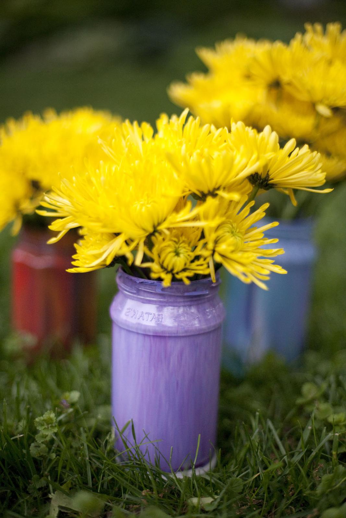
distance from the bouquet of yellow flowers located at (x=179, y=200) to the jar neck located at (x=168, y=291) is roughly 6 centimetres
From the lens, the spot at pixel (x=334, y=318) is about 84 centimetres away.
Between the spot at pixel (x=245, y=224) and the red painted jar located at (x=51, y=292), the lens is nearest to the spot at pixel (x=245, y=224).
